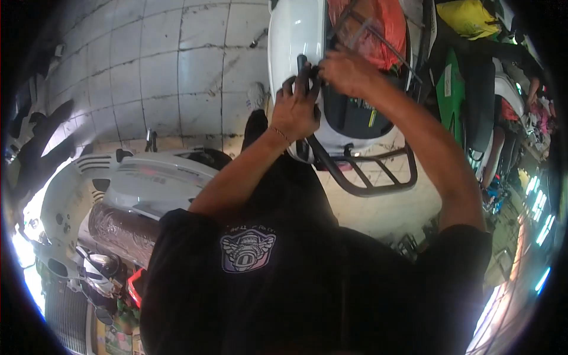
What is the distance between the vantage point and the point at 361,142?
20.96 inches

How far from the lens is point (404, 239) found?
314.1cm

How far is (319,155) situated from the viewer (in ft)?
1.288

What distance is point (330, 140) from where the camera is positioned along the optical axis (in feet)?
1.709

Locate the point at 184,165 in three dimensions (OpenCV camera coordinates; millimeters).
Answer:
(-433, -45, 704)

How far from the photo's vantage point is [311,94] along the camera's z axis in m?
0.360

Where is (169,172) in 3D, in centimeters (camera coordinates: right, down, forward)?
(-47.5, -1.2, 64.7)

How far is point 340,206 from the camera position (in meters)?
1.859

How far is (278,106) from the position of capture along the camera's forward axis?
1.193 feet

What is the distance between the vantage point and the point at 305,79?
0.348 meters

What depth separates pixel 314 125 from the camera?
37.8 cm

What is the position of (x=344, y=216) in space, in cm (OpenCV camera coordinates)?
(69.7, 48.5, 202.5)
